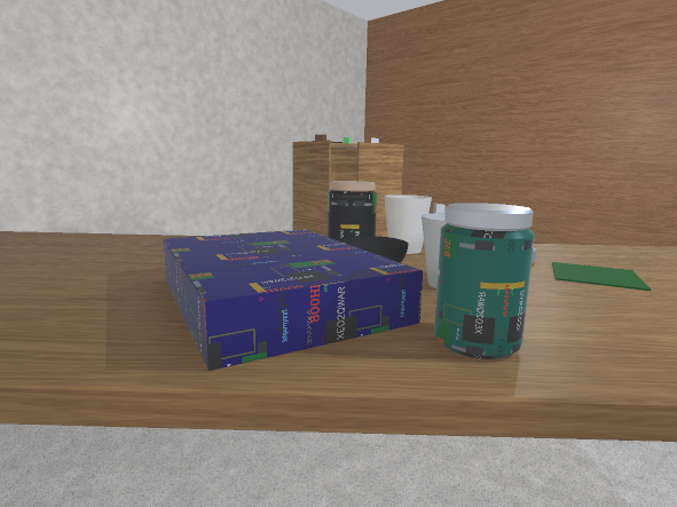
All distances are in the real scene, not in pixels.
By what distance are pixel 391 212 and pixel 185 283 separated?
1.330 feet

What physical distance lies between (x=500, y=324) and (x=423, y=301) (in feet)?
0.486

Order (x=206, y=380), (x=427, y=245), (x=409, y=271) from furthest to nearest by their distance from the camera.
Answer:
(x=427, y=245), (x=409, y=271), (x=206, y=380)

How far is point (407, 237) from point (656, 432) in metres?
0.452

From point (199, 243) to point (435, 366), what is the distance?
1.032ft

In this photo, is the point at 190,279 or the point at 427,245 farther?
the point at 427,245

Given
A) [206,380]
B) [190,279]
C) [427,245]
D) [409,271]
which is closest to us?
[206,380]

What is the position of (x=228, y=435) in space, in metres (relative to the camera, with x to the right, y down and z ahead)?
(-0.410, 0.680, 1.526)

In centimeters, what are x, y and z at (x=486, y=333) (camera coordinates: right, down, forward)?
(11.3, 6.1, 30.6)

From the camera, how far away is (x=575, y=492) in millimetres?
1271

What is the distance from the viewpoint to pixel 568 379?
0.946 feet

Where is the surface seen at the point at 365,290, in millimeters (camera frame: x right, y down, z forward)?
(24, 32, 347)

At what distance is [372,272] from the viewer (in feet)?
1.192

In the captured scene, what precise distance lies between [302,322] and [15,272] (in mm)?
451

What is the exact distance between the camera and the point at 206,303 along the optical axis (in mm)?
283

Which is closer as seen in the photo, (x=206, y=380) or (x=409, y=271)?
(x=206, y=380)

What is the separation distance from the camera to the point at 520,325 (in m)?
0.314

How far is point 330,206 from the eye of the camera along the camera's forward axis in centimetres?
70.8

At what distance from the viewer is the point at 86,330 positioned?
36.2 centimetres

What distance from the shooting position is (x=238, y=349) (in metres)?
0.301

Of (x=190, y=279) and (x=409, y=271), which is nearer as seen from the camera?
(x=190, y=279)

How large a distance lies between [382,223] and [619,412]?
71.53 inches

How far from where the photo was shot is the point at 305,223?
6.637ft
